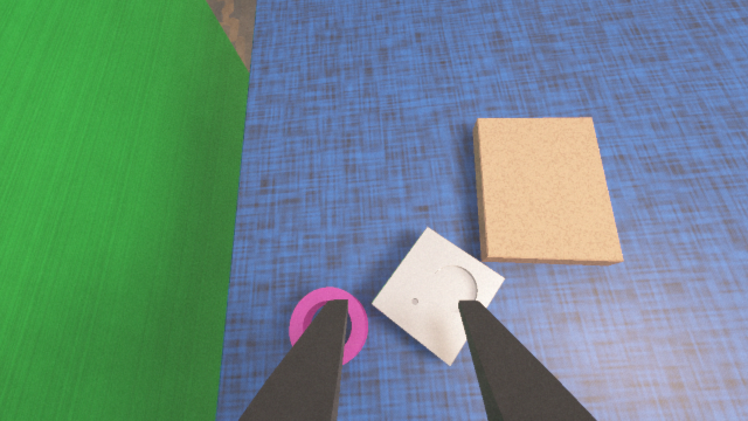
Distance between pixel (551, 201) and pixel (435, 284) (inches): 3.9
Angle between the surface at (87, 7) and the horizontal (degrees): 90
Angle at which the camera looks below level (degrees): 69
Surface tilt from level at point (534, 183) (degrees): 0
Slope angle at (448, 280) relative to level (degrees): 0
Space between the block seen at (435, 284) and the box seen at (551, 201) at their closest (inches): 0.3
